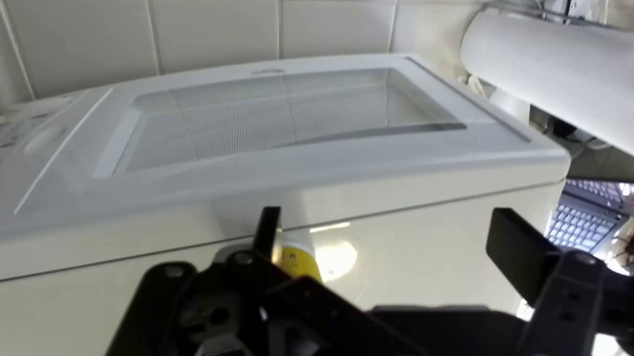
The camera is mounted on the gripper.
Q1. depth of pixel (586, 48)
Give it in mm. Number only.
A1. 377

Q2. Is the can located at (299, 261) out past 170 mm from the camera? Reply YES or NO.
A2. YES

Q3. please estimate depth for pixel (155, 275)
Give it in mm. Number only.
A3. 104

